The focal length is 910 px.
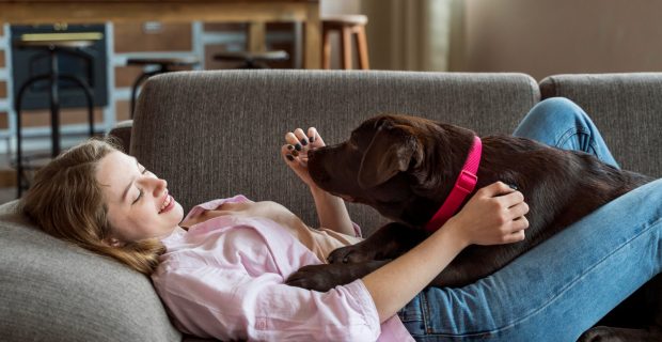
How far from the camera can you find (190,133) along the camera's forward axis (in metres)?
2.44

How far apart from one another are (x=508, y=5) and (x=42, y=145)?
140 inches

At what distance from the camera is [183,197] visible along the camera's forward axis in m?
2.40

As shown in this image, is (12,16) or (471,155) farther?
(12,16)

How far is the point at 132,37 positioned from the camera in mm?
6973

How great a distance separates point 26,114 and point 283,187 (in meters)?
4.78

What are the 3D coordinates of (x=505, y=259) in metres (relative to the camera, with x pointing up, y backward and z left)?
(-0.18, -1.89, -0.36)

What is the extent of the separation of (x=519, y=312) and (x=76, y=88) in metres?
5.52

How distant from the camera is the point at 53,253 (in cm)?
170

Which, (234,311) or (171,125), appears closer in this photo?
(234,311)

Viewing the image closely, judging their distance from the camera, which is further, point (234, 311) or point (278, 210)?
point (278, 210)

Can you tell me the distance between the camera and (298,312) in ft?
5.51

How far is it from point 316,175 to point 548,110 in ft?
2.18

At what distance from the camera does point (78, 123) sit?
6.96m

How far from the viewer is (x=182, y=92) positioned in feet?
8.14

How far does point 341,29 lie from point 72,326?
399 cm

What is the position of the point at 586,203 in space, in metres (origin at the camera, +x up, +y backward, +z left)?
(-0.07, -1.95, -0.55)

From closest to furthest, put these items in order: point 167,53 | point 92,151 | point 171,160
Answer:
1. point 92,151
2. point 171,160
3. point 167,53

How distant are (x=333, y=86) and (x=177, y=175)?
0.50m

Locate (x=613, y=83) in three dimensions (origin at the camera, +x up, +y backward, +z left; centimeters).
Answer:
(25, -264, -82)

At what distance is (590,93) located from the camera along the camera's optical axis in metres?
2.63

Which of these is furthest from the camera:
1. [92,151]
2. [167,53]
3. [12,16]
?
[167,53]

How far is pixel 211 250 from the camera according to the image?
1.85 m
